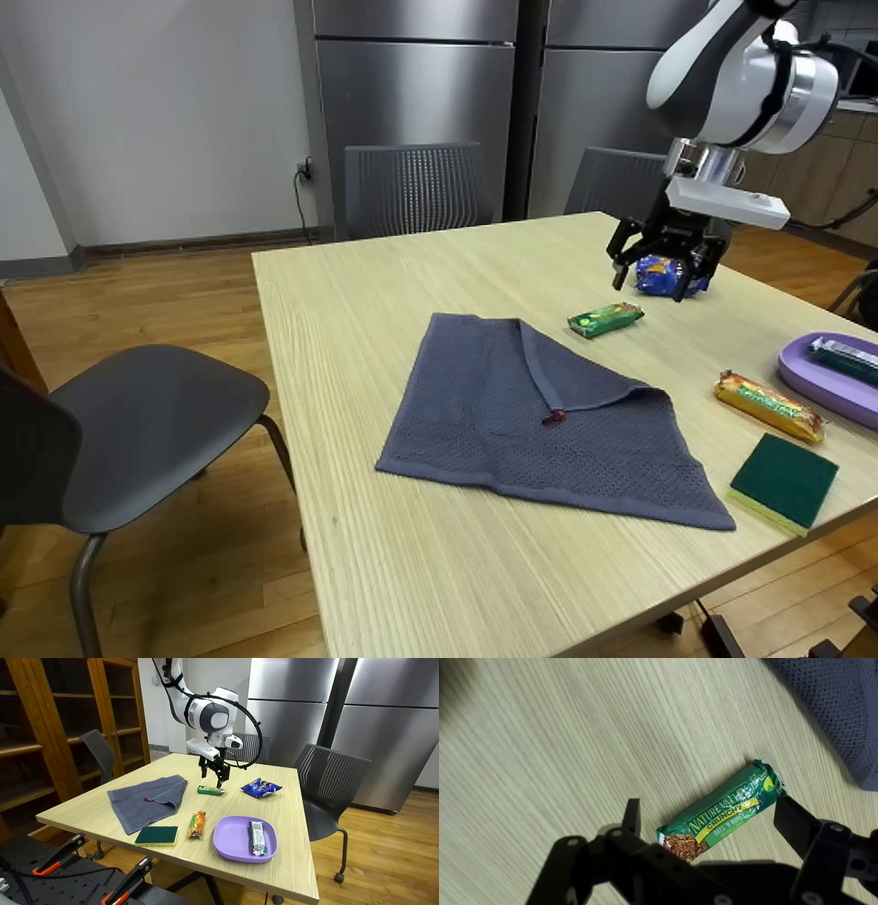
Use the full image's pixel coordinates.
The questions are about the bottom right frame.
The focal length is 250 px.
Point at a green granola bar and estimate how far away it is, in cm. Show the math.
Position in the image: (719, 812)
Opposite edges: (707, 795), (733, 830)
Size in pixels = √((733 − 707)² + (830 − 795)²) = 44 px
Actual size ≈ 4.0 cm
Depth = focal length × actual size / size in pixels = 250 × 4.0 / 44 = 22.7 cm
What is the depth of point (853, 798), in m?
0.279
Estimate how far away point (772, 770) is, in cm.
22.8
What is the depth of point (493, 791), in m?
0.205
